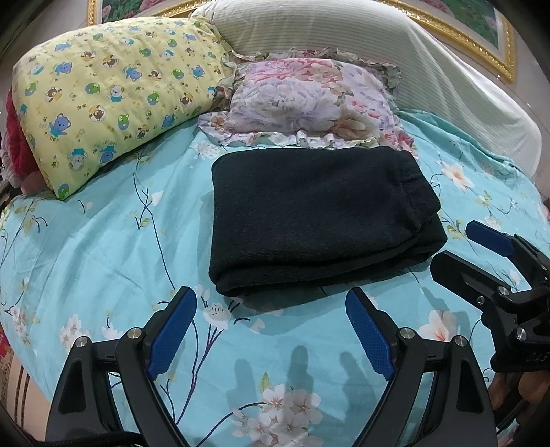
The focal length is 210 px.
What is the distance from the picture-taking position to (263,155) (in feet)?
0.69

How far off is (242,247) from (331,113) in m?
0.35

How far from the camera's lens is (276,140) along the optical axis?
1.219 feet

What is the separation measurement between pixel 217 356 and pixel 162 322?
0.272 feet

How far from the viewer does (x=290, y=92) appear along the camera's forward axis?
36.3cm

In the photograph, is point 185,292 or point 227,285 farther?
point 227,285

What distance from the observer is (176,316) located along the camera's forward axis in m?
0.09

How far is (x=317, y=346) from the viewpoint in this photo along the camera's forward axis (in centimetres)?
14.7

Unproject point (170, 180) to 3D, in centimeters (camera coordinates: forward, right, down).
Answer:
(27.5, -14.4, -7.3)

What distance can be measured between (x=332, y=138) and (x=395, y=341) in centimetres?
38.3

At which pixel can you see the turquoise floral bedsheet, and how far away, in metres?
(102, 248), 0.195 metres

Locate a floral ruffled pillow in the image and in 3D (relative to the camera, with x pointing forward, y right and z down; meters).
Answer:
[309, 100], at (0.359, 0.076, -0.261)

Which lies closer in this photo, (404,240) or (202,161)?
(404,240)

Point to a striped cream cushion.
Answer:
[343,31]

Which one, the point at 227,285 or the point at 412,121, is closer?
the point at 227,285

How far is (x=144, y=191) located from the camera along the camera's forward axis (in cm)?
26.8

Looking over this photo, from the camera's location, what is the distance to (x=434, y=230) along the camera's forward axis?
0.590 feet

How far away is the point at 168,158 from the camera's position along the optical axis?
322mm

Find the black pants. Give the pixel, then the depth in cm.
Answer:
(309, 220), 17.2 cm

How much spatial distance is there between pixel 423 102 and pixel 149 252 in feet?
2.29

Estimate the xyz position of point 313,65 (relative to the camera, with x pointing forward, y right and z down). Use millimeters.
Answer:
(361, 95, -372)

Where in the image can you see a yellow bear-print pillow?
(110,100)
